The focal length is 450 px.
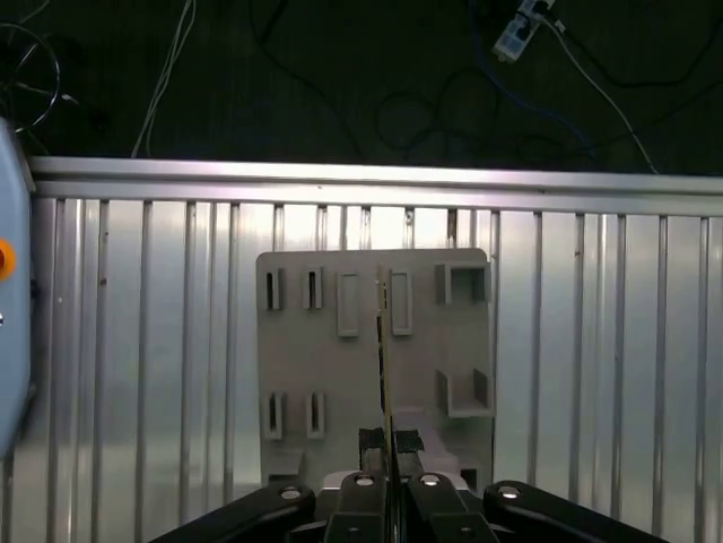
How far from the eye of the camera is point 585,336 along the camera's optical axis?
412mm

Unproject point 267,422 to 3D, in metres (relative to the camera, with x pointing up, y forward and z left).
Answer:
(-0.123, 0.377, 0.080)

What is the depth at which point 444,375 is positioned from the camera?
1.238ft

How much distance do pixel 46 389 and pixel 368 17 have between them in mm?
1225

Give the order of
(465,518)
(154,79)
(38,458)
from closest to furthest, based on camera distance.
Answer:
(465,518) → (38,458) → (154,79)

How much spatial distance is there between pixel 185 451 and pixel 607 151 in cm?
132.9

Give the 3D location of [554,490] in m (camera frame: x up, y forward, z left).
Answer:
(-0.196, 0.408, -0.178)

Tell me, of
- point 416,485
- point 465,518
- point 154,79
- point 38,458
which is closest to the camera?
point 465,518

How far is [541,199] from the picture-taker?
41.2 cm

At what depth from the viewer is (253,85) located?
4.067ft

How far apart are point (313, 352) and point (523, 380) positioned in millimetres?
194

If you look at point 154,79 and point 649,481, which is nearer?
point 649,481

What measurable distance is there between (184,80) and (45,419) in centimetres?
109.6

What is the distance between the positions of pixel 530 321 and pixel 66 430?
43.6cm

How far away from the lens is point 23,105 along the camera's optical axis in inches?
46.29

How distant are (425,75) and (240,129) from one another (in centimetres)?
54.1

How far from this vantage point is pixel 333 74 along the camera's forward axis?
124.4 centimetres

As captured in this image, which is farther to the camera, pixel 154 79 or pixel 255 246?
pixel 154 79

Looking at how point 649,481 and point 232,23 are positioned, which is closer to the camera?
point 649,481

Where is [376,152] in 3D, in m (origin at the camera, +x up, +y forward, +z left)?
(0.347, 1.244, -0.043)

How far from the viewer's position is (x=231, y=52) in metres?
1.241

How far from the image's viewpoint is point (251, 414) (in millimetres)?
405

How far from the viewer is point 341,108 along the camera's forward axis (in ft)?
4.080
